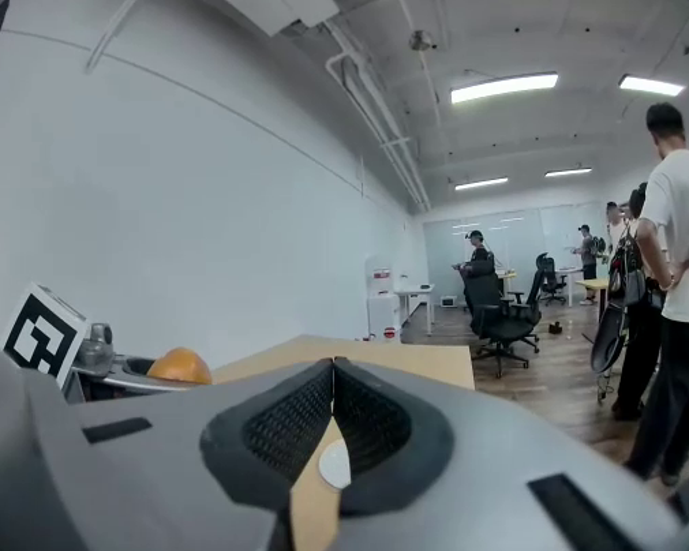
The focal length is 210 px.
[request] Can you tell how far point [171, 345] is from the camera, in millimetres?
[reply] 630 millimetres or so.
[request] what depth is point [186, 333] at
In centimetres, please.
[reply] About 68.8 centimetres.
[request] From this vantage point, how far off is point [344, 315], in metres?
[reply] It's roughly 1.831 metres from the lens.
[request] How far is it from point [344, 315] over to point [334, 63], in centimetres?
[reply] Estimated: 211.1 centimetres.
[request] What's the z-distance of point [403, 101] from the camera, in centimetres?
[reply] It's roughly 232.6 centimetres from the lens.
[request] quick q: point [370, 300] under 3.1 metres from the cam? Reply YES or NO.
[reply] YES.
